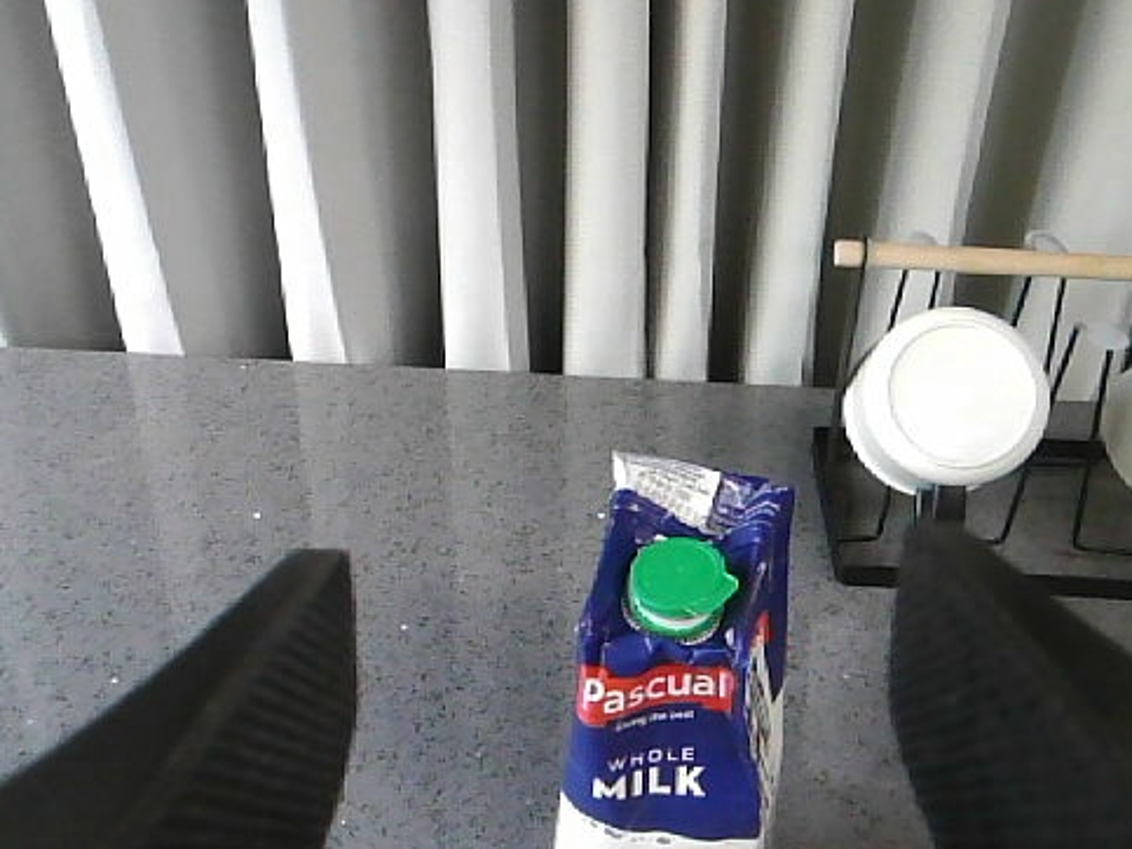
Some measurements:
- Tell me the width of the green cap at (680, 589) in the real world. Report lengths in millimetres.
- 32mm
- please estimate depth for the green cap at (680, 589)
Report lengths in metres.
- 0.354m
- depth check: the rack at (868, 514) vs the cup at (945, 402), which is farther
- the rack
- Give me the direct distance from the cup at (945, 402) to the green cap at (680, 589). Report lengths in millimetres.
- 242mm
